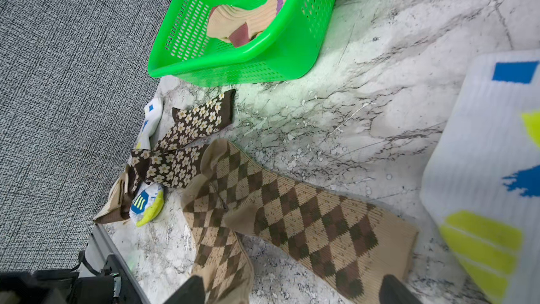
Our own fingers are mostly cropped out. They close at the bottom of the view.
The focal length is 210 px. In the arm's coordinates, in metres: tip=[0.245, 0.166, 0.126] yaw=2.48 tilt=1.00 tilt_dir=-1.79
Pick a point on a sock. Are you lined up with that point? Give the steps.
Sock: at (349, 239)
Spot straight below the gripper: (364, 278)
Offset right in the picture ≈ -0.011 m
Offset up in the picture ≈ 0.031 m
Picture right, in the arm's axes = (cos(yaw), sin(yaw)) = (cos(2.48), sin(2.48)) = (-0.789, 0.614)
Picture up, in the arm's axes = (-sin(yaw), cos(yaw)) = (-0.614, -0.789)
Move = offset right × picture right + offset up × picture up = -0.011 × (-0.789, 0.614) + 0.031 × (-0.614, -0.789) = (-0.010, -0.031) m
Target = tip + move = (0.245, 0.166) + (-0.010, -0.031) = (0.235, 0.135) m
Distance to move = √((-0.010)² + (-0.031)²) = 0.033 m
Lined up (within 0.02 m)? 0.033 ≥ 0.02, so no
